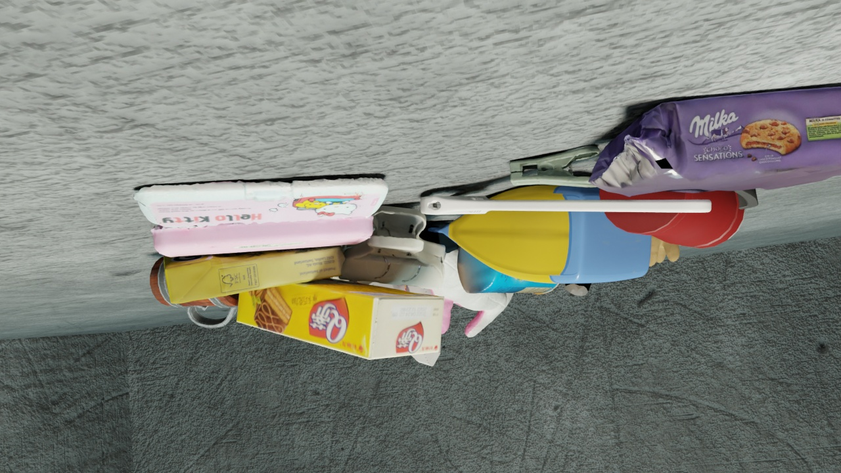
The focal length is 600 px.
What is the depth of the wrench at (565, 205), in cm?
54.4
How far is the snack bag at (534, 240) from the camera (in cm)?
69.4
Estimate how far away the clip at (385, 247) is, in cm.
68.4
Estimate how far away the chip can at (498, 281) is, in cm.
86.1
